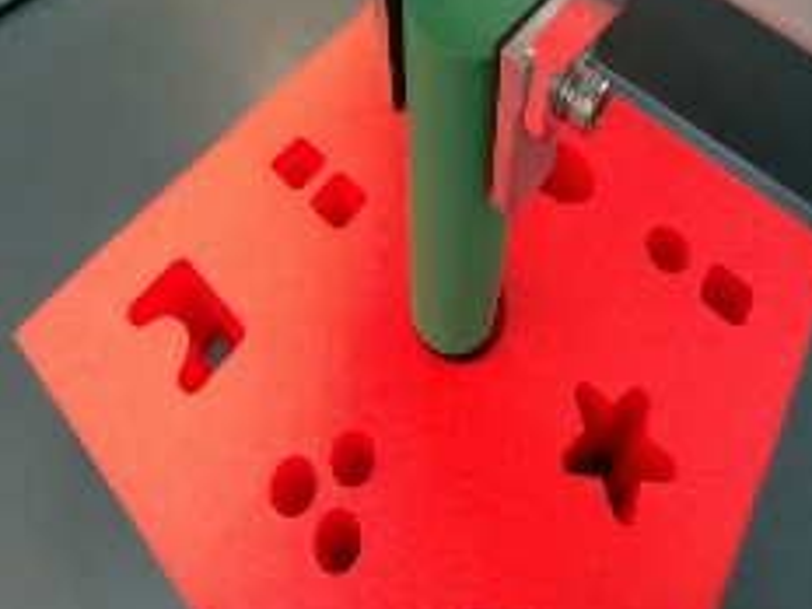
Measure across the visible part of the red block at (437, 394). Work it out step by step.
Real size ≈ 24.8 cm
Edge pixels: (80, 272), (749, 501)
Size in the image = sqrt((749 - 80)^2 + (501 - 272)^2) = 707 px
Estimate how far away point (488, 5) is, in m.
0.124
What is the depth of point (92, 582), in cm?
20.8
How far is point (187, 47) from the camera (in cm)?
34.9
